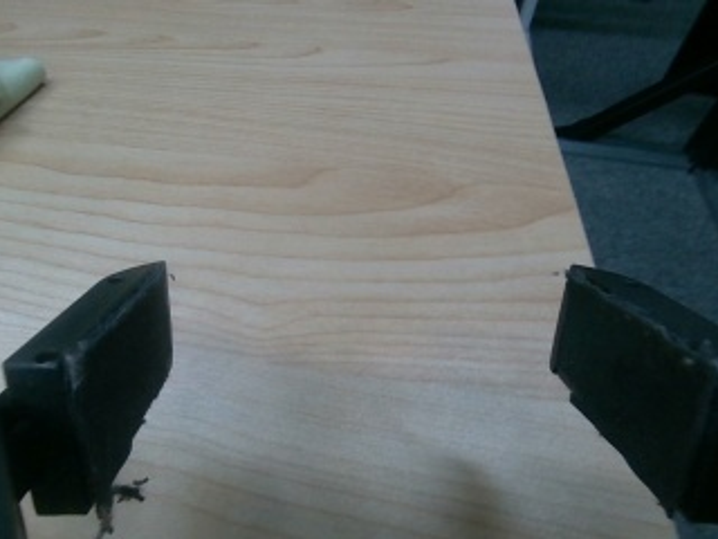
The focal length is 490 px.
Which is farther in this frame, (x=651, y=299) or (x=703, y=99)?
(x=703, y=99)

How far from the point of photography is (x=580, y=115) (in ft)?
3.900

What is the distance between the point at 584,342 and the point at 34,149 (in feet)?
0.664

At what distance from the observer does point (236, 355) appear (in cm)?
13.4

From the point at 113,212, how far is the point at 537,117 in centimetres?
18.3

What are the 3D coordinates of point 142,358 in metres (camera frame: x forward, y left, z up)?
(0.079, 0.036, -0.015)

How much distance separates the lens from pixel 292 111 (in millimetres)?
213

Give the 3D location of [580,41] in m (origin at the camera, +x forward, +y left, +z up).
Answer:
(1.449, -0.627, 0.651)

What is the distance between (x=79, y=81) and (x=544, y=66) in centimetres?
135.5

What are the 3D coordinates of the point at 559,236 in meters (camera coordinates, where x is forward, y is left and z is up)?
(0.178, -0.070, 0.011)

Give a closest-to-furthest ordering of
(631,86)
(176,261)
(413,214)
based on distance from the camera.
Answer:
(176,261) < (413,214) < (631,86)

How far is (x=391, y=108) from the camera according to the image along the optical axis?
220 mm

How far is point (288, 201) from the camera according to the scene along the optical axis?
176 millimetres

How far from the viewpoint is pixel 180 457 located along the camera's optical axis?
0.377 feet

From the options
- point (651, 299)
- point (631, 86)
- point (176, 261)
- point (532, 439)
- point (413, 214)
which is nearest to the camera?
point (651, 299)

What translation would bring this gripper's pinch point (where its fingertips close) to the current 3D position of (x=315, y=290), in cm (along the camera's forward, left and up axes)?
(3.9, 1.2, 0.0)

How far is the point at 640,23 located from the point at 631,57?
239 mm

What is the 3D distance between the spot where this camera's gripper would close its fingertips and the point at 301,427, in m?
0.037

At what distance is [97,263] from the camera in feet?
0.488

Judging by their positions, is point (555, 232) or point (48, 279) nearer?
point (48, 279)

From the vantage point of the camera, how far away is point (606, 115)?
1151 mm

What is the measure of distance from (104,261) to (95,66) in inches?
5.20

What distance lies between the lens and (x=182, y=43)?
9.68 inches

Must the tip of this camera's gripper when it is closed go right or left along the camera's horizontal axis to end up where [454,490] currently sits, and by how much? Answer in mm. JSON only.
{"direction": "right", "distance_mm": 24}

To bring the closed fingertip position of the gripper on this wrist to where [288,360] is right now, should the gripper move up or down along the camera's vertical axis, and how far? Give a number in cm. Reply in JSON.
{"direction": "down", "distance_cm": 1.9}

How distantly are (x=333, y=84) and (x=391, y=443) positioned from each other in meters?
0.171
